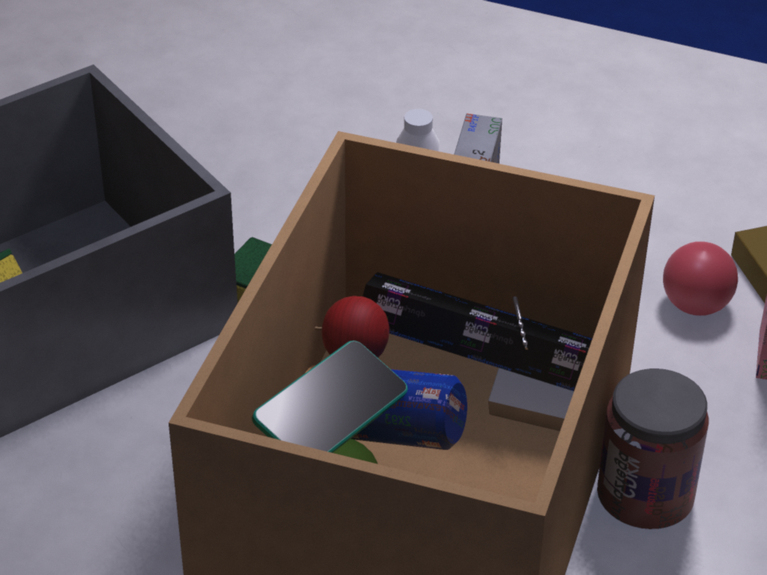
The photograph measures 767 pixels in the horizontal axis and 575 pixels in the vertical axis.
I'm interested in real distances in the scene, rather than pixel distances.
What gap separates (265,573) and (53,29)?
957 mm

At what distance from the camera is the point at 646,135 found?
6.704ft

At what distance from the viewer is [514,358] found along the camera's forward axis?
5.416ft

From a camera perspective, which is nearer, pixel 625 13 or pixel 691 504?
pixel 691 504

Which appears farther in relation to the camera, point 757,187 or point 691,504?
point 757,187

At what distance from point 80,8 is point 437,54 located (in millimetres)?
450

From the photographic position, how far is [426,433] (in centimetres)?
154.5

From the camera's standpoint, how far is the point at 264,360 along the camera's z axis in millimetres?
1568

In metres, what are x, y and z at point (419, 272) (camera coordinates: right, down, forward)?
(0.035, -0.014, 1.744)

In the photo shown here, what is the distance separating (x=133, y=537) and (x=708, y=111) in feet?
2.895

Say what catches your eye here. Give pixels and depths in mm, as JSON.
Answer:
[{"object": "phone", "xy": [332, 400], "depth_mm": 1509}]

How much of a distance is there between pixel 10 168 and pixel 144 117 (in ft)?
0.540

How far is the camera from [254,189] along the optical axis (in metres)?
1.964

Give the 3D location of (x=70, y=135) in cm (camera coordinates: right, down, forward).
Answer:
(-32.5, -15.7, 186.1)

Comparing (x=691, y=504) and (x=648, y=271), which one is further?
(x=648, y=271)

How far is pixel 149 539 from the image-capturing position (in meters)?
1.588

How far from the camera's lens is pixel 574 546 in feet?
5.205

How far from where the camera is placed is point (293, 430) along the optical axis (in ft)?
4.835
